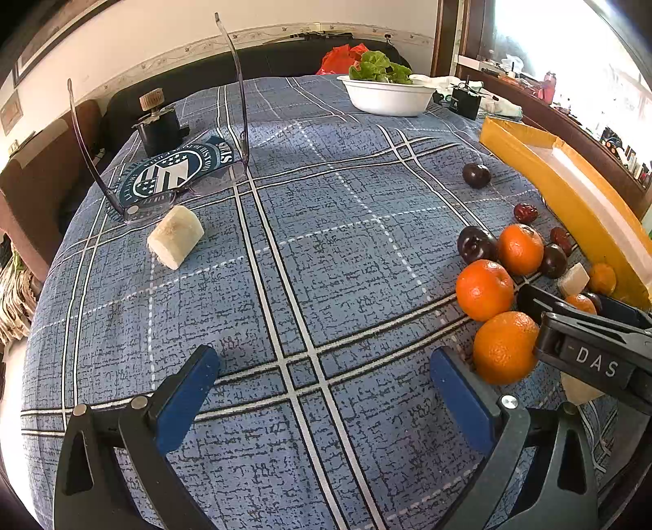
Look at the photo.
Between the spot at pixel (437, 336) and the spot at pixel (353, 64), how much farther out is the latter? No need to be exact. 62 centimeters
Between the spot at pixel (496, 436) and the spot at pixel (484, 303), how much farther out is the latter? No need to be exact. 6 centimeters
Between the spot at pixel (435, 369) and the spot at pixel (490, 212), how much farther out is the latter? No need to be exact. 8 centimeters
